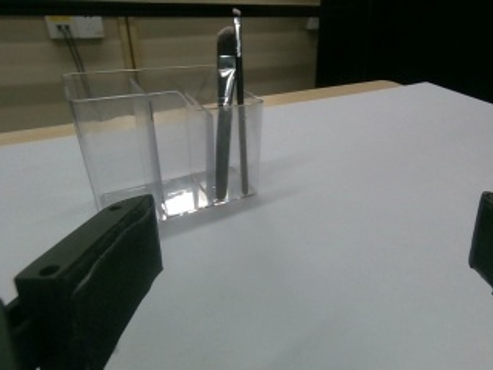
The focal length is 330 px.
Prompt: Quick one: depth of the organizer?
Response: 0.225m

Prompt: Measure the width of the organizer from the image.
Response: 0.123m

